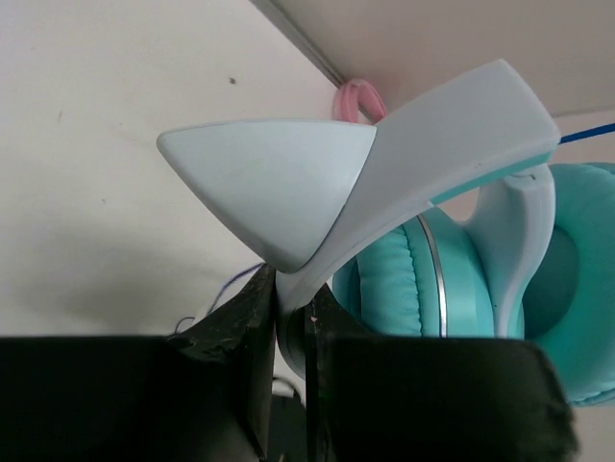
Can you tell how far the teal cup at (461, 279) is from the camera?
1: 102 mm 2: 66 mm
1
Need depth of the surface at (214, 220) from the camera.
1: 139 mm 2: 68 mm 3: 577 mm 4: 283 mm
3
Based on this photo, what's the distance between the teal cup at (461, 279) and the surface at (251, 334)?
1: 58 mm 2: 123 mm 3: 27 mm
1
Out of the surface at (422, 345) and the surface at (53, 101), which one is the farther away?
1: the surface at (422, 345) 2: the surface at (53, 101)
2
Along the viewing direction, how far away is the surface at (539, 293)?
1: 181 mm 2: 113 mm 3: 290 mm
2
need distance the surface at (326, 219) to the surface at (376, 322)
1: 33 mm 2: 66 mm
1
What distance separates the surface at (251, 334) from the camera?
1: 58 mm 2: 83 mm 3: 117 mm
2
